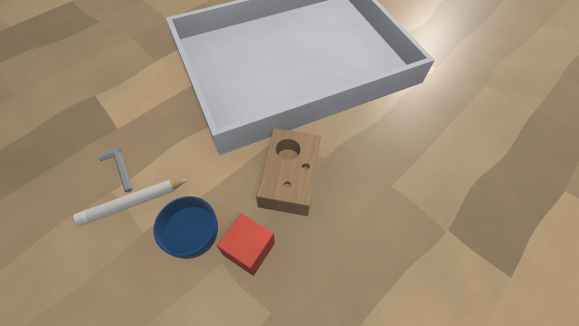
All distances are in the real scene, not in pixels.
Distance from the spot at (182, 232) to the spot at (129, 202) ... 5.2 centimeters
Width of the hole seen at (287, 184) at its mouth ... 0.6 centimeters
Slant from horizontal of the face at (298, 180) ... 0°
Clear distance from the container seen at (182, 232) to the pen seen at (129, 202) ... 1.8 centimeters
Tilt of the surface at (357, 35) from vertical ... 90°
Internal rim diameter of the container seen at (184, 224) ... 4.4 centimeters
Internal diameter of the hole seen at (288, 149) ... 2.2 centimeters
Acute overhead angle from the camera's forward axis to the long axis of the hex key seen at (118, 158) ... 30°
